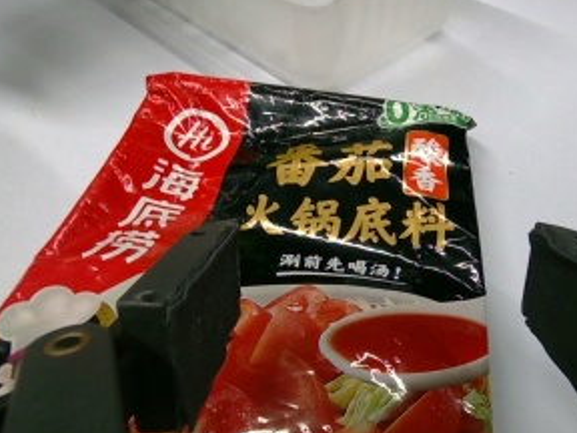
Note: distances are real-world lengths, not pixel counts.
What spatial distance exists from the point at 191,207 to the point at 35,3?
25.2 cm

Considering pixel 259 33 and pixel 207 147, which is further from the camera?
pixel 259 33

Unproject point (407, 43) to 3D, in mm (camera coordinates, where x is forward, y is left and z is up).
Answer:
(258, -73, 106)

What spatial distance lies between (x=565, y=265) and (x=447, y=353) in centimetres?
4.8

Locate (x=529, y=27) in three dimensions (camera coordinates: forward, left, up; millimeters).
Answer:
(285, -169, 133)

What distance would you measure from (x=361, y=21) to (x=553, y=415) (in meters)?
0.188

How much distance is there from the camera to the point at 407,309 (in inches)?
4.95

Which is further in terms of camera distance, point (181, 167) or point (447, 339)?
point (181, 167)

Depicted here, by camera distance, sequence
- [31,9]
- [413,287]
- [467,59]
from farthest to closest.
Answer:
[31,9] → [467,59] → [413,287]

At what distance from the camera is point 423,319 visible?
0.405 ft

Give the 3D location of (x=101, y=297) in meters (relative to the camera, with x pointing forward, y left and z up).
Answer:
(0.130, 0.052, -0.023)

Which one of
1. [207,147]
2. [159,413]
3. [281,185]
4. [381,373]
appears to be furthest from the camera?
[207,147]

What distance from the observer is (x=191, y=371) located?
7.2 cm

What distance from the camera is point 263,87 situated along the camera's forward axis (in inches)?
7.70

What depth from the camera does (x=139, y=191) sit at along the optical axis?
168 millimetres

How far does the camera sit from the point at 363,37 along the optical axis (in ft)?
0.734

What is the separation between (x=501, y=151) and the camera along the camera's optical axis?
20.7 cm

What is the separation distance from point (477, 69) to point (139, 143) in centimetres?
19.9

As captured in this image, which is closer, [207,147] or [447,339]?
[447,339]

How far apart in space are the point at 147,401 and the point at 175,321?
14mm

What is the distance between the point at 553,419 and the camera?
5.05 inches

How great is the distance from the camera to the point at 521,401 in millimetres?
132

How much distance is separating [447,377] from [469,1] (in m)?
0.301
